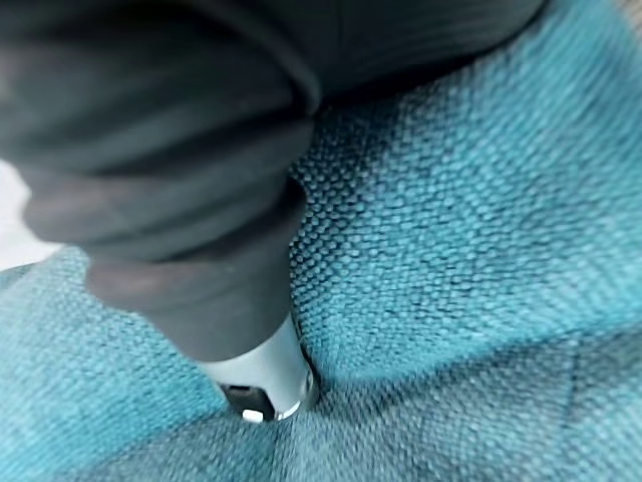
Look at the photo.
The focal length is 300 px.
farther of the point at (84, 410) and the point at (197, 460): The point at (197, 460).
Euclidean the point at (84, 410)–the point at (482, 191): 4 in.
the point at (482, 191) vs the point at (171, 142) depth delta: 1 in.
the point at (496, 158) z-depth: 3 in.
